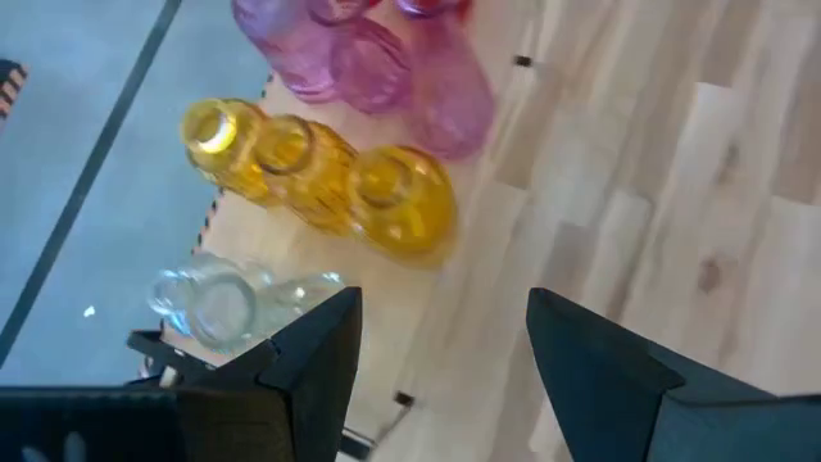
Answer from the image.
### How should the gripper move sideways to line up with the pink vase seen at (291, 40): to the left or to the right?
left

### If the gripper's fingertips can go 9.9 cm, is the yellow vase seen at (221, 130) close enough to reach in a straight line? Write 1 for yes and 0 for no.
0

### Does pushing the gripper 50 cm ahead make its fingertips undershoot the pink vase seen at (291, 40)? Write 1 for yes and 0 for no.
0

